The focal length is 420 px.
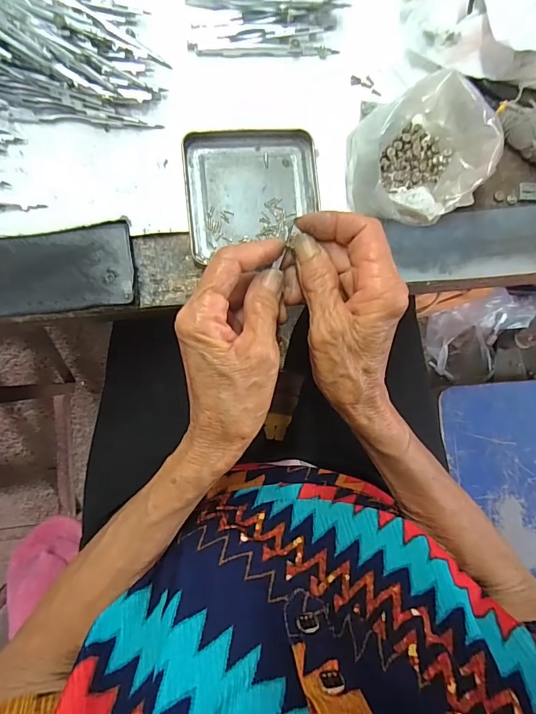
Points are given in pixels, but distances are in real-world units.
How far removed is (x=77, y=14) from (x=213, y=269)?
0.24m

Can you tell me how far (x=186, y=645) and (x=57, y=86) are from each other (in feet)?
1.16

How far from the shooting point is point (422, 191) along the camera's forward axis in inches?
12.42

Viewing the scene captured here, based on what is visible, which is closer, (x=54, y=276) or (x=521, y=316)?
(x=54, y=276)

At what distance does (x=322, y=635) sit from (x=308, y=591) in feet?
0.09

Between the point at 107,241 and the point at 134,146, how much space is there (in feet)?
0.25

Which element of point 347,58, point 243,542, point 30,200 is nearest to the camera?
point 243,542

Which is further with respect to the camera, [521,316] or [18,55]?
[521,316]

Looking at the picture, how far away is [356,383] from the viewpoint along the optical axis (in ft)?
0.77

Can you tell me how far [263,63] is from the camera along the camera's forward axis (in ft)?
1.06

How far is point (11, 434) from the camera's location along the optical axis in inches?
36.62

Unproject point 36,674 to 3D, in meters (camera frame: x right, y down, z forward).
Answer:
(-0.131, 0.179, 0.238)

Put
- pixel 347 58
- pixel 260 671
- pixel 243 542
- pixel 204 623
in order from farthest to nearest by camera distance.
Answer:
1. pixel 347 58
2. pixel 243 542
3. pixel 204 623
4. pixel 260 671

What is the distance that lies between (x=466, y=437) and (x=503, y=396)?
0.402 ft

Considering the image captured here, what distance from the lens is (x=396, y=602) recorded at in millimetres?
228

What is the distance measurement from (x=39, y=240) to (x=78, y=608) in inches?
9.25

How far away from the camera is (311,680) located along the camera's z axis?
19.2 centimetres

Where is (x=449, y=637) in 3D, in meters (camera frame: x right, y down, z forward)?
(0.094, 0.145, 0.217)

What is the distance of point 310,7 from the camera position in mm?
316

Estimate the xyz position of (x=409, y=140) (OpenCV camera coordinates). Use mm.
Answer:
(109, -167, 324)

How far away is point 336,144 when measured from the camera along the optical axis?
32.3 cm

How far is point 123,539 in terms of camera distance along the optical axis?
247mm

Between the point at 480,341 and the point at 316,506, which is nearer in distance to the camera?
the point at 316,506
